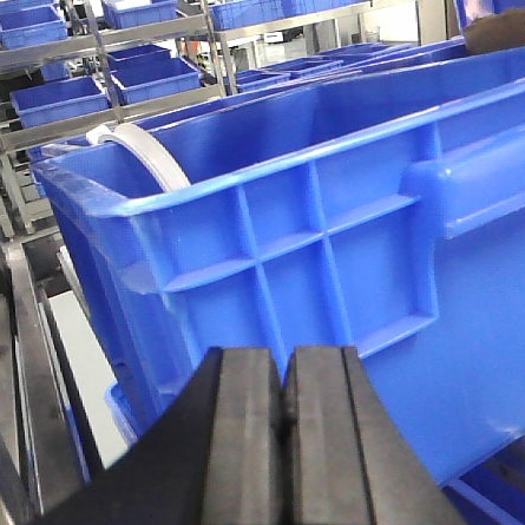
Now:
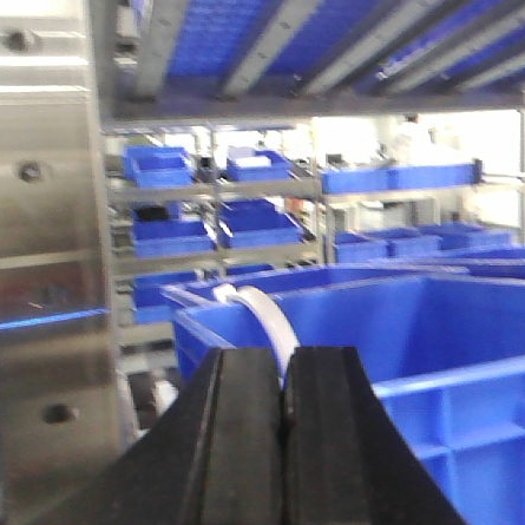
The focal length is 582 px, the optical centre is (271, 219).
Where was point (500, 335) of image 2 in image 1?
hidden
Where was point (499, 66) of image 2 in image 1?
out of view
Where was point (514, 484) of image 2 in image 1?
[405, 260]
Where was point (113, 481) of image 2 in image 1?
on the gripper
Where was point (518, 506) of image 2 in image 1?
[411, 283]
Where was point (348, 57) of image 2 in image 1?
out of view
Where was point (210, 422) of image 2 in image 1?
on the gripper
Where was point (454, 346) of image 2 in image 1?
hidden
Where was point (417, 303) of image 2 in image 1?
[311, 115]
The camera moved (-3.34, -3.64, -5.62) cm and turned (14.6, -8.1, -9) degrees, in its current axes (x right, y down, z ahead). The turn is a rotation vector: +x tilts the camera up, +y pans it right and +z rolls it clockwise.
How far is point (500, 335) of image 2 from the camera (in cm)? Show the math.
Match in image 1: hidden, so can't triangulate
Depth ≈ 57.3 cm
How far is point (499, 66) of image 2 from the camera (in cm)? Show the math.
Match in image 1: out of view, so can't triangulate
Depth ≈ 98.5 cm
